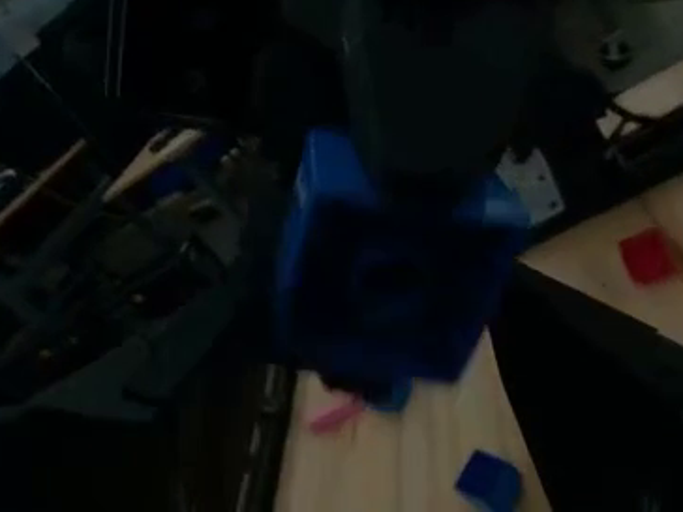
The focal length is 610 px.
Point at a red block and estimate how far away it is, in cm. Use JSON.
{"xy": [646, 257], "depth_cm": 46.4}
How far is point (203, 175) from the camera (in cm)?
349.8
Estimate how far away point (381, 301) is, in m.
0.092
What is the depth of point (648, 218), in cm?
52.2
